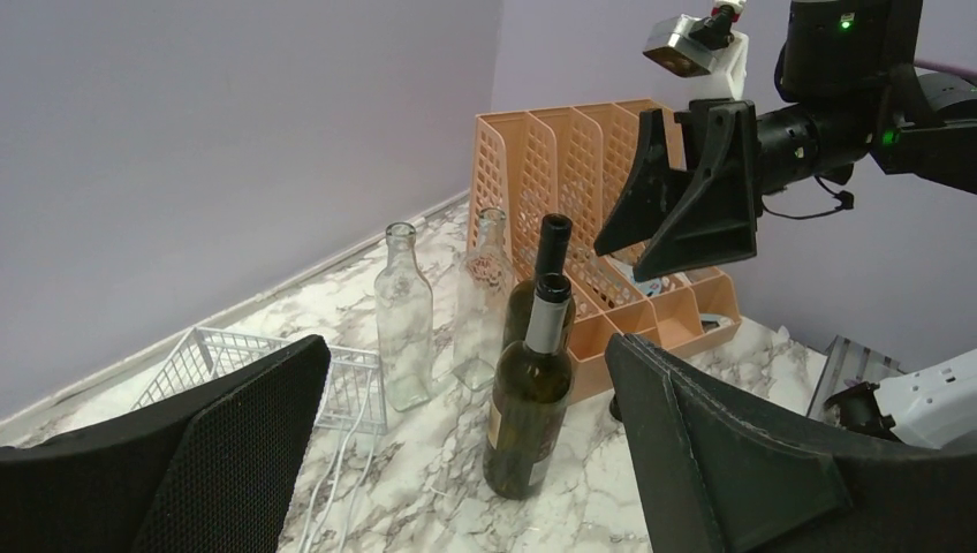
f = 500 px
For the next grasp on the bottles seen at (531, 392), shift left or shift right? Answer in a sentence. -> The bottles seen at (531, 392) is positioned to the gripper's right.
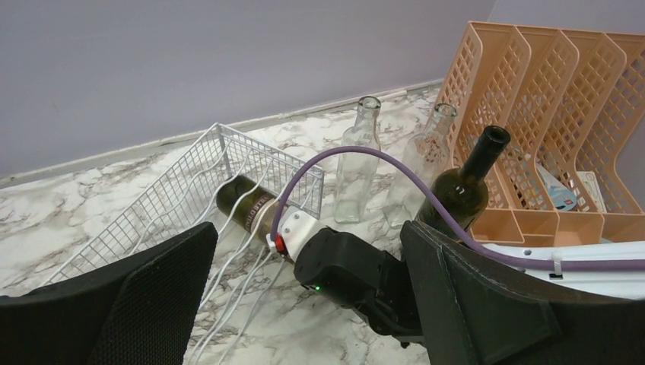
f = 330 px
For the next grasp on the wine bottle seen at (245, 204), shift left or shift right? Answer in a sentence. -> The wine bottle seen at (245, 204) is positioned to the gripper's left.
